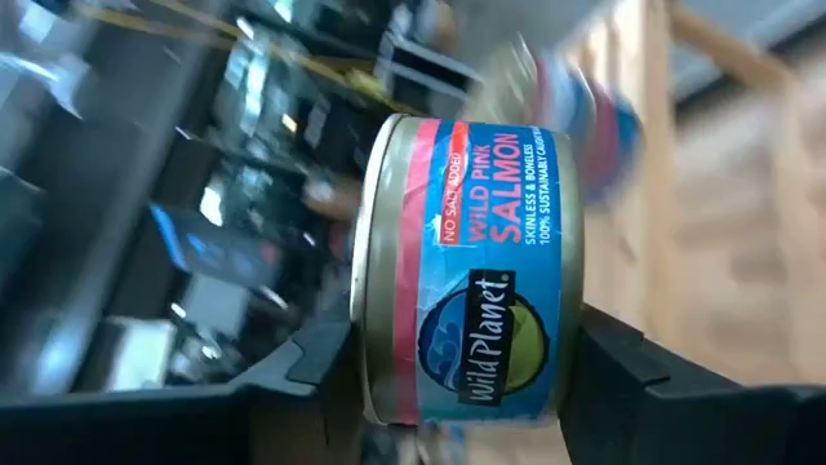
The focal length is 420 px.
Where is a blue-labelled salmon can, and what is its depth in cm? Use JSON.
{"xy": [466, 304], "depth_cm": 7.7}
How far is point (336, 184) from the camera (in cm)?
244.2
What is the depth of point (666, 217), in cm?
24.2
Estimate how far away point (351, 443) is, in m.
0.077
